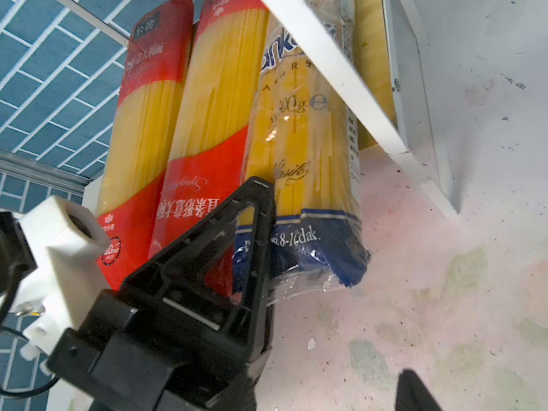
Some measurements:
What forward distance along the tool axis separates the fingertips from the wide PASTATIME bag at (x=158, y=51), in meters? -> 0.284
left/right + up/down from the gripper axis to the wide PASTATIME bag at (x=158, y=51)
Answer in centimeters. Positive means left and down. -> +15.1, -4.7
